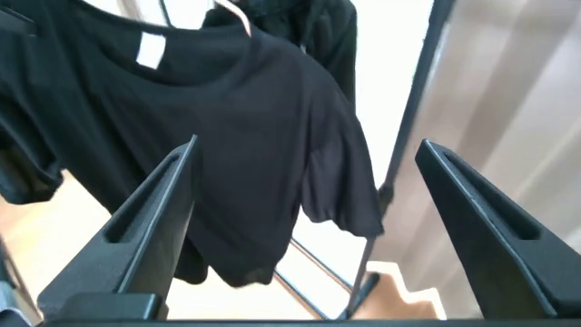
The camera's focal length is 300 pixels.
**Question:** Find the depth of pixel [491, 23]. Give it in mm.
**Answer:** Approx. 508 millimetres

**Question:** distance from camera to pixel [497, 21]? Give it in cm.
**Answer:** Approx. 50.1 centimetres

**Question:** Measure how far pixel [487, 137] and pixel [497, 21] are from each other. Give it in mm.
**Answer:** Approx. 226 millimetres

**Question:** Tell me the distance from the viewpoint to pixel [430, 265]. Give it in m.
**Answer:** Approx. 1.056 metres

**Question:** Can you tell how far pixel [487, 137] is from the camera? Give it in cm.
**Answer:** Approx. 60.4 centimetres

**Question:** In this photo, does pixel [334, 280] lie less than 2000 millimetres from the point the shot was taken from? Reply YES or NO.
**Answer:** YES

